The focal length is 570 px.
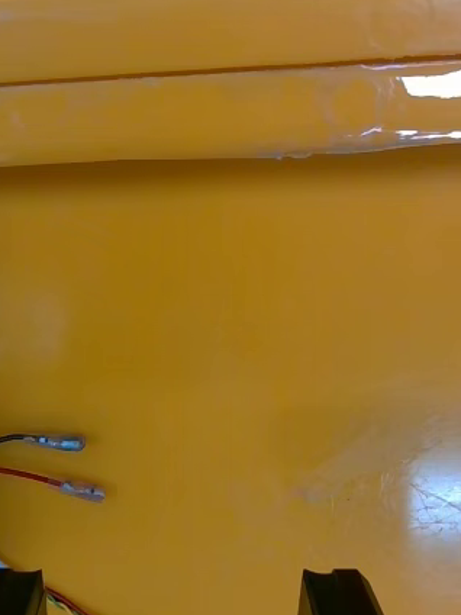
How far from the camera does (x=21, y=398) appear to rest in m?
0.20

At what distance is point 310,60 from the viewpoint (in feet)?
0.35

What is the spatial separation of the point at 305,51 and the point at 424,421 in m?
0.15

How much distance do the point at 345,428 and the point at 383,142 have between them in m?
0.12

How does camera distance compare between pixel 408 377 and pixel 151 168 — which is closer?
pixel 151 168

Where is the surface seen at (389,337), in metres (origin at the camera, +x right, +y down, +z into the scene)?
(0.053, 0.010, 0.198)

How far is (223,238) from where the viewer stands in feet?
0.60

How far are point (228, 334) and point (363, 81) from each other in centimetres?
10.3

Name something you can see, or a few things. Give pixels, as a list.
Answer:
- cable [12,472]

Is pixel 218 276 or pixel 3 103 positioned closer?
pixel 3 103

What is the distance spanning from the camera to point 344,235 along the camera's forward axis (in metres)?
0.18

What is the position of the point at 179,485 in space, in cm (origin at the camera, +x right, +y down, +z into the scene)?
(-2.0, 6.7, 21.6)

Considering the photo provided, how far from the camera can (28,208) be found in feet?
0.58

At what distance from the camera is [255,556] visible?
229mm

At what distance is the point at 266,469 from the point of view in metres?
0.21

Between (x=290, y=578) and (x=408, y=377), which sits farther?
(x=290, y=578)

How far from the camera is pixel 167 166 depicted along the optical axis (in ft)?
0.58

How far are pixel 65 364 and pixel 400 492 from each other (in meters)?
0.13
